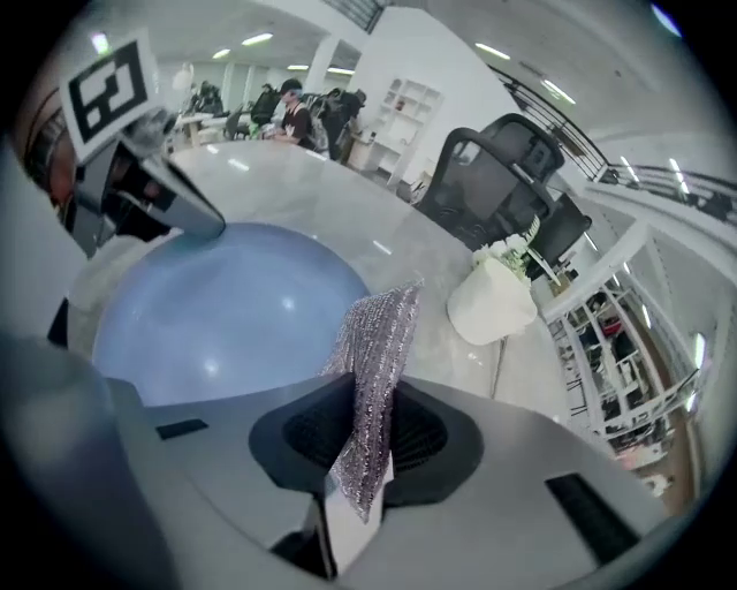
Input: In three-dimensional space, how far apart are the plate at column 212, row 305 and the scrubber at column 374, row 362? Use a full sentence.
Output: From the plate at column 212, row 305 to the scrubber at column 374, row 362 it is 15.8 cm.
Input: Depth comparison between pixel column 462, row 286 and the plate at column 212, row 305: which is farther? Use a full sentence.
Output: Comparing pixel column 462, row 286 with the plate at column 212, row 305, the object at greater depth is pixel column 462, row 286.
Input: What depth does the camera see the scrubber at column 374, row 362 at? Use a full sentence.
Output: From where the picture was taken, the scrubber at column 374, row 362 is about 8.9 cm away.
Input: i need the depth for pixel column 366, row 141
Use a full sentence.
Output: Along the camera's viewing axis, pixel column 366, row 141 is 277.8 cm out.
